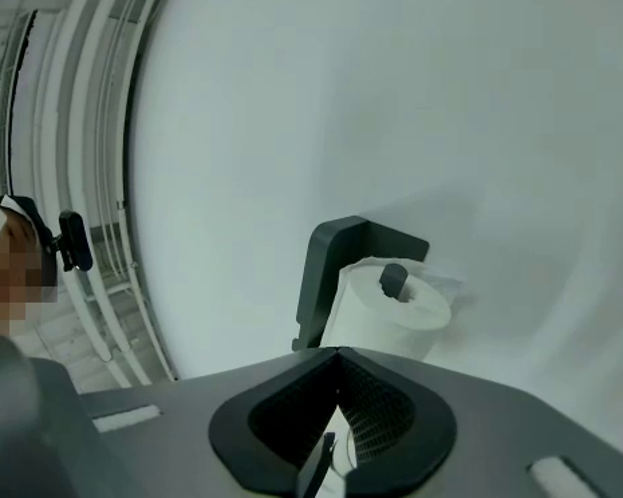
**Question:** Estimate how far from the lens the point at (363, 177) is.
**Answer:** about 204 millimetres

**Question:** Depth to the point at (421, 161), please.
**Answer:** about 170 millimetres

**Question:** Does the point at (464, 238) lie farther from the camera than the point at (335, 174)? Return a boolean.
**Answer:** false

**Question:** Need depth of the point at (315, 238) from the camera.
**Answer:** about 170 millimetres

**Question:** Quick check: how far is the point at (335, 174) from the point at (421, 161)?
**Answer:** about 93 millimetres

